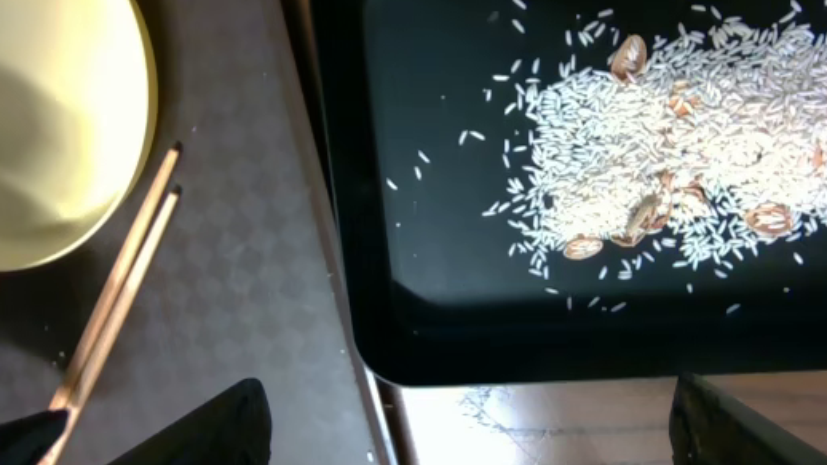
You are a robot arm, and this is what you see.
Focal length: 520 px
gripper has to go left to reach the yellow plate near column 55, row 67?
yes

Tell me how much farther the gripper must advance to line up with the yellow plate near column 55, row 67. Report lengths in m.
0.185m

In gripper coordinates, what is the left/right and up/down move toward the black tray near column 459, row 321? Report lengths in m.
0.001m left and 0.076m down

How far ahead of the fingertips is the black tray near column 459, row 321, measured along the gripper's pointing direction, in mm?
144mm

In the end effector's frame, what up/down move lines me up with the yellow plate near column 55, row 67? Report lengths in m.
0.041m up

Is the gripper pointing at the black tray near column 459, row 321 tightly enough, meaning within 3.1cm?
no

